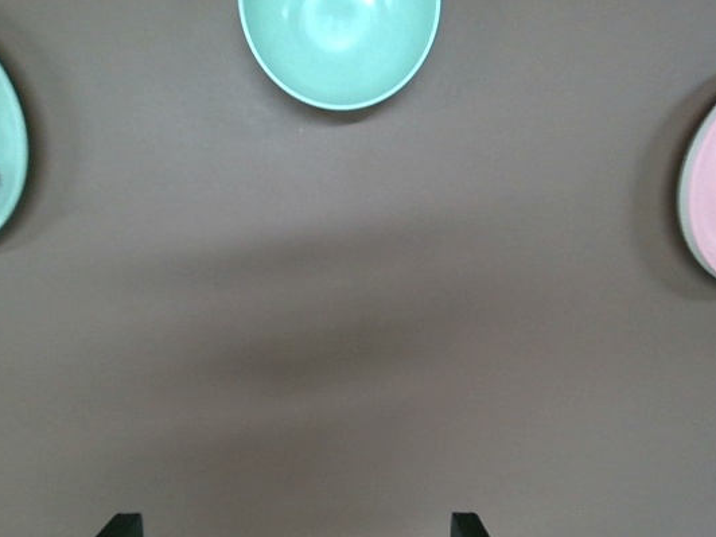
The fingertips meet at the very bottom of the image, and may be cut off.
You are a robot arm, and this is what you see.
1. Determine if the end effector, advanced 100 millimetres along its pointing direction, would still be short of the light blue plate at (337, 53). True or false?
true
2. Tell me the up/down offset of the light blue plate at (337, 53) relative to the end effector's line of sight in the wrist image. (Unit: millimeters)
248 millimetres up
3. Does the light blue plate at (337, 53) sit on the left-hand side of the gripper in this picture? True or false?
false
